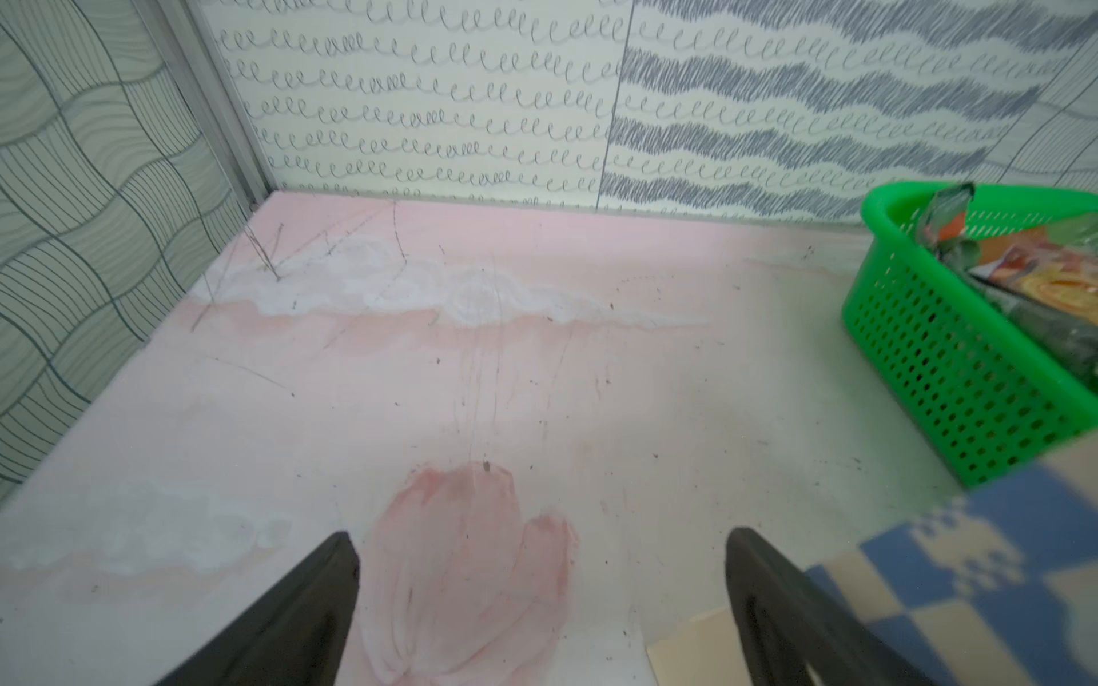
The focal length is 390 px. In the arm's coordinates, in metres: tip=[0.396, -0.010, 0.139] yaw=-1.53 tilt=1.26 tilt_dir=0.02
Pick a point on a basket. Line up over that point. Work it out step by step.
Basket: pixel (997, 403)
Where the gripper would land: (531, 646)
Offset right in the picture: about 0.257 m
Offset up in the picture: about 0.093 m
Picture right, in the arm's axes = (cos(yaw), sin(yaw)) = (cos(-1.53), sin(-1.53)) = (0.041, -0.999)
Picture up, in the arm's axes = (-sin(yaw), cos(yaw)) = (0.999, 0.041)
Move = offset right * picture right + offset up * picture up = 0.257 * (0.041, -0.999) + 0.093 * (0.999, 0.041) = (0.103, -0.253) m
New position = tip + move = (0.396, -0.010) + (0.103, -0.253) = (0.499, -0.263) m
Distance to move = sqrt(0.103^2 + (-0.253)^2) = 0.273 m
Lined up before the move (within 0.02 m)? 0.273 >= 0.02, so no
